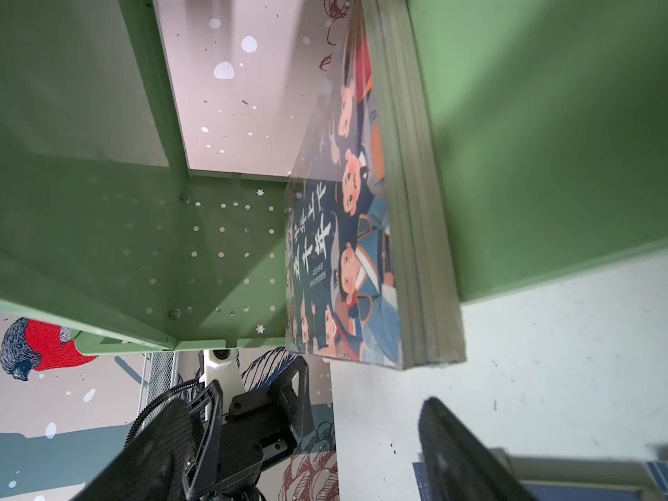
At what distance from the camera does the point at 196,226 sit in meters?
0.34

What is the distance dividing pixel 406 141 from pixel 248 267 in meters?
0.26

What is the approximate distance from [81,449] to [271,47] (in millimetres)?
750

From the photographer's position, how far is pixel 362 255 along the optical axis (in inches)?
5.54

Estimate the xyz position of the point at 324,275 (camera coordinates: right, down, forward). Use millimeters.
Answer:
(-7, 15, 196)

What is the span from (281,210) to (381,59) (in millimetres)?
263

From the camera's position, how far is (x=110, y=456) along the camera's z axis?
0.54m

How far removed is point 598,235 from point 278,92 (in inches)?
20.03

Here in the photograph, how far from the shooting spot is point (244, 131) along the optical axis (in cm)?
56.3

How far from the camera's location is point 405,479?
0.38 meters

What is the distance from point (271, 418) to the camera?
32.3cm

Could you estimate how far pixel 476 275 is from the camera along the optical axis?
11.3 centimetres

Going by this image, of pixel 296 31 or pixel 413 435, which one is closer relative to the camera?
pixel 413 435

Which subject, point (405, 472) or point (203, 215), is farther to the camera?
point (405, 472)

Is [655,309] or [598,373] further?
[598,373]

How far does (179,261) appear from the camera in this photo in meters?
0.32

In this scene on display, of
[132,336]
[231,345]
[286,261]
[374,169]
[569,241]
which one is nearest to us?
[569,241]

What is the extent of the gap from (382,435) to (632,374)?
32.3 cm

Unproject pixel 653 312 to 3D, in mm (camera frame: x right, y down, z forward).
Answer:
(163, 29, 172)

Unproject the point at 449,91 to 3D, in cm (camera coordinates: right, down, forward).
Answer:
(4.5, -6.0, 12.3)

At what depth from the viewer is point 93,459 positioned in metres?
0.53

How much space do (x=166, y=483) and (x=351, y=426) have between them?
519 millimetres

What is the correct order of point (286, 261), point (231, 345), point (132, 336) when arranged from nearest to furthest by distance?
point (132, 336) → point (231, 345) → point (286, 261)
